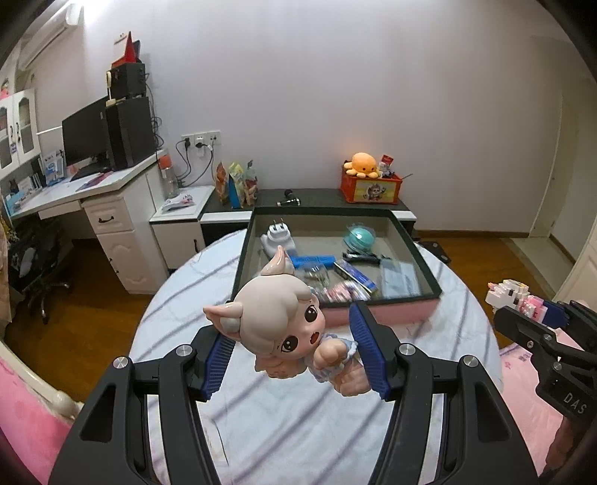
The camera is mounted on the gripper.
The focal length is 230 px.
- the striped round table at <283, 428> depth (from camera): 7 in
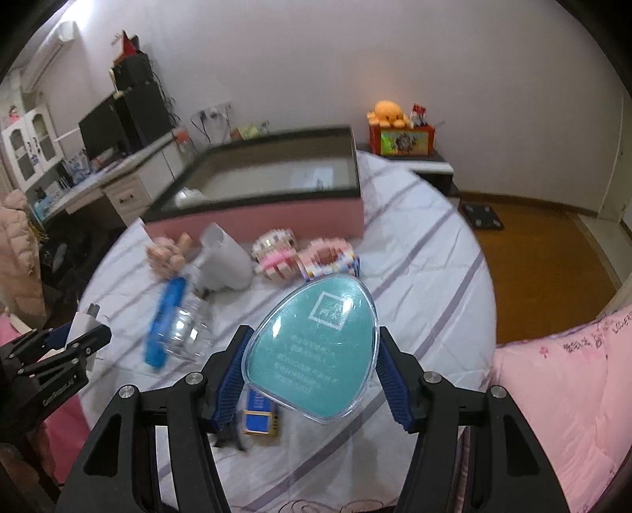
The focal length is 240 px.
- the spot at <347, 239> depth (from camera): 10 in
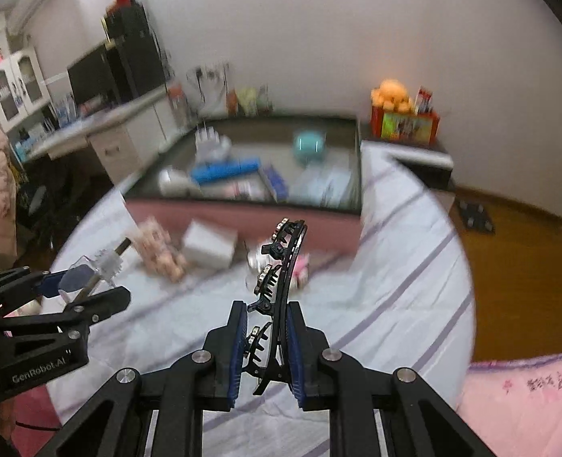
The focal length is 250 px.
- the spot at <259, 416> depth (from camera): 5 in
